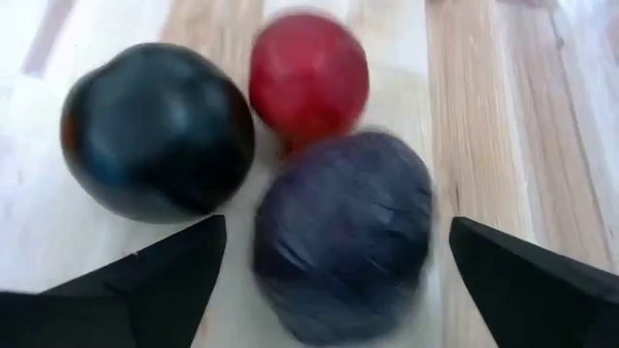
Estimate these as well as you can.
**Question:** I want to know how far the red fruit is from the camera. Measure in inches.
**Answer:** 3.8

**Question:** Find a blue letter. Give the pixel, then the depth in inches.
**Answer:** Not found.

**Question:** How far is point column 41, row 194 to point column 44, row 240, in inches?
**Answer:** 0.7

